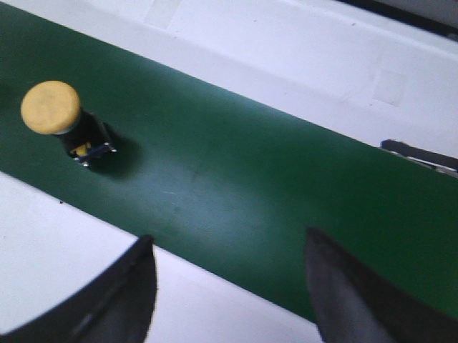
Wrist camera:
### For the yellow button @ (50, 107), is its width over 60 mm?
no

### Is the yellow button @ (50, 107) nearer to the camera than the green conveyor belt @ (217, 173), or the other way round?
Going with the yellow button.

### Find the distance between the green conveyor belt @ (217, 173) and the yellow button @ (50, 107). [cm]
It's about 13.1 cm.

